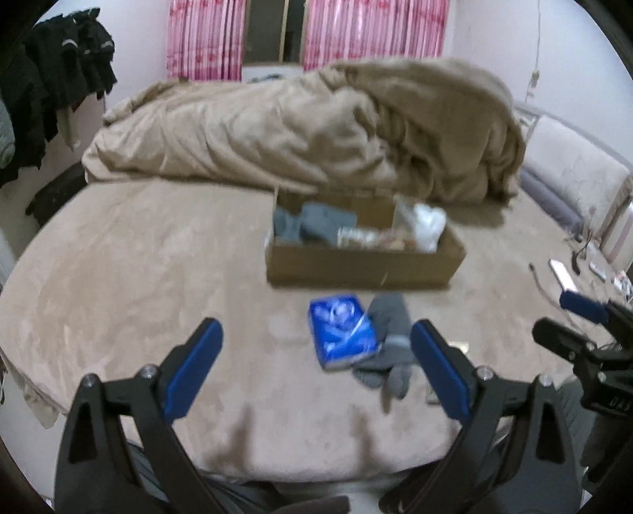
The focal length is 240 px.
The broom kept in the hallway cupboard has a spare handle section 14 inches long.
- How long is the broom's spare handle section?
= 14 inches
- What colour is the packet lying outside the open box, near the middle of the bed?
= Blue and white
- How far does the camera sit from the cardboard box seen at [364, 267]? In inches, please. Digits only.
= 10.8
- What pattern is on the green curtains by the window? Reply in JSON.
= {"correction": "The curtains are pink, not green", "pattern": "vertical stripes"}
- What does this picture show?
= A bedroom seen from above robot grippers, with a beige bed holding a bunched-up blanket, an open box of items, a blue packet and a grey glove-like item.
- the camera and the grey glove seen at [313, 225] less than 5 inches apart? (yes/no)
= No.
